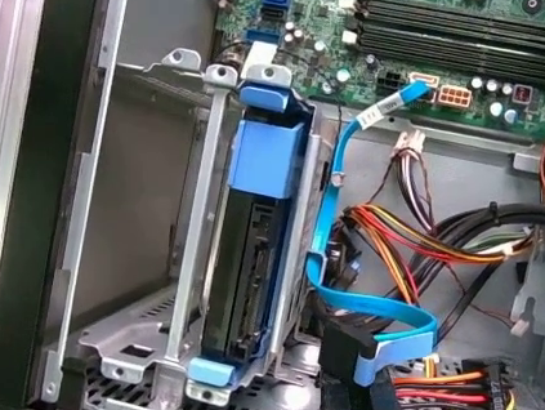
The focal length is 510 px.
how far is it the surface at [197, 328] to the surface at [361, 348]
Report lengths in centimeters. 9.3 cm or so.
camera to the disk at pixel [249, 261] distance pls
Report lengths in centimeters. 19.7 cm.
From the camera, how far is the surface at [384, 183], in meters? 0.327 m.
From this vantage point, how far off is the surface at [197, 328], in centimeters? 21.0 cm, roughly.
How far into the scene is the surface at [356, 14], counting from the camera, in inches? Depth: 12.1 in.
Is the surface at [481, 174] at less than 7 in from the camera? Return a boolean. false
